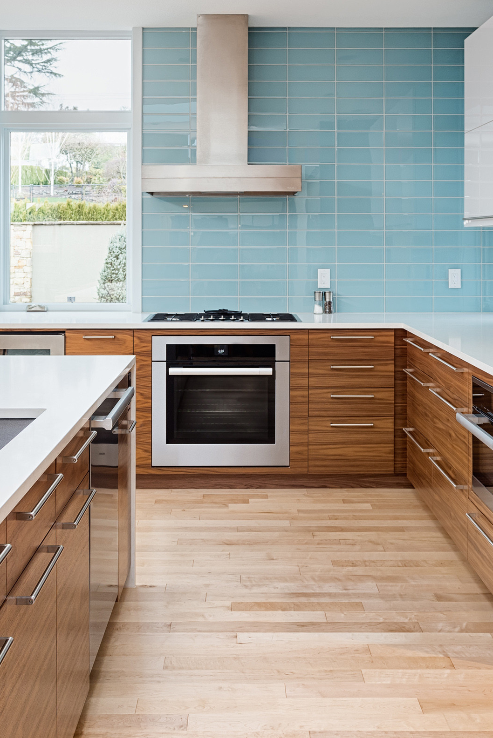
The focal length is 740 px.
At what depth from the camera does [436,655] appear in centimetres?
223

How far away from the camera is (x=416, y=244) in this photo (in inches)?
175

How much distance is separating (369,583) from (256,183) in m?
2.25

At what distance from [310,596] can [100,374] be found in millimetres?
1106

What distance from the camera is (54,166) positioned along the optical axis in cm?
456

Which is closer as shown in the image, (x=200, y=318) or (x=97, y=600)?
(x=97, y=600)

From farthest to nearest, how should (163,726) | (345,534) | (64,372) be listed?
(345,534), (64,372), (163,726)

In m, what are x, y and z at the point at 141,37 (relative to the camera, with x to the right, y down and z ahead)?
(-0.62, -1.97, 4.32)

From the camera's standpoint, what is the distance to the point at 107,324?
12.8ft

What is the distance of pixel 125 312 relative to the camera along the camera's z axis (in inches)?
179

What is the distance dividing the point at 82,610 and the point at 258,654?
68cm

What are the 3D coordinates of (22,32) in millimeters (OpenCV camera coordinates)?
(-1360, -2044, 4428)

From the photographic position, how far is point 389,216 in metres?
4.44

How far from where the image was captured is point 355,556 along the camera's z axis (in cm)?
300

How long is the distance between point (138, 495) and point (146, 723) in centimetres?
201

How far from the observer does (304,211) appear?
443cm

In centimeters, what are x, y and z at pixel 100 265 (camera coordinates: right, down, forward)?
(-91, -65, 461)

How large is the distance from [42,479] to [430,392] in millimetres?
2219

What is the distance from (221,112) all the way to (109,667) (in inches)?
119

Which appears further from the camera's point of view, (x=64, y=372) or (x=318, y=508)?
(x=318, y=508)

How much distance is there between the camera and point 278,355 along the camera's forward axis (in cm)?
390

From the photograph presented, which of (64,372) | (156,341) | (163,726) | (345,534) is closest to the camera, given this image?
(163,726)

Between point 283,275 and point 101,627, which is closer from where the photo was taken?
point 101,627
